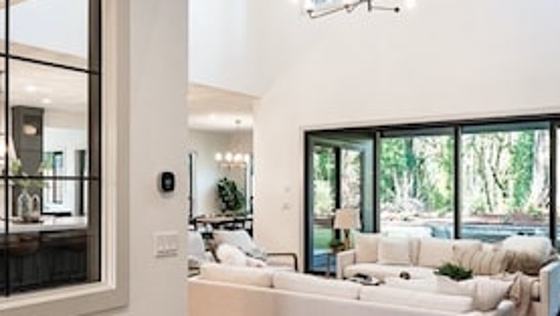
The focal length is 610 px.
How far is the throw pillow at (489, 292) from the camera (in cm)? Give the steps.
Endpoints: (471, 293), (509, 293)
Real size ≈ 24.6 cm
Size in the image = 509 - 471 = 38 px
Depth = focal length · real size / size in the image = 610 · 24.6 / 38 = 394.9 cm
